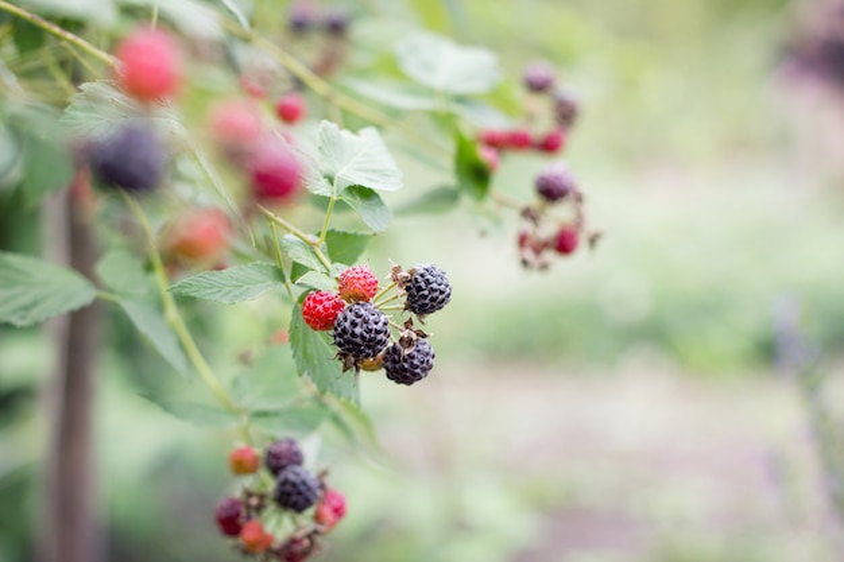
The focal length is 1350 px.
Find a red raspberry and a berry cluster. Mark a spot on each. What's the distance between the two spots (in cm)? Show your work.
Red raspberry: pixel (150, 65), depth ≈ 25.7 cm
Berry cluster: pixel (374, 322), depth ≈ 29.1 cm
Offset across the image ≈ 6.5 cm
Depth offset = 29.1 − 25.7 = 3.4 cm
Distance = √(offset across the image² + depth offset²) = √(6.5² + 3.4²) = 7.3 cm
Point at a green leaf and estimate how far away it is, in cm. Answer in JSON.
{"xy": [113, 112], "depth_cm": 29.5}
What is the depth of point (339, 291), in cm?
29.8
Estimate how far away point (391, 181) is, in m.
0.317
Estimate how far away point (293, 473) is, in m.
0.355
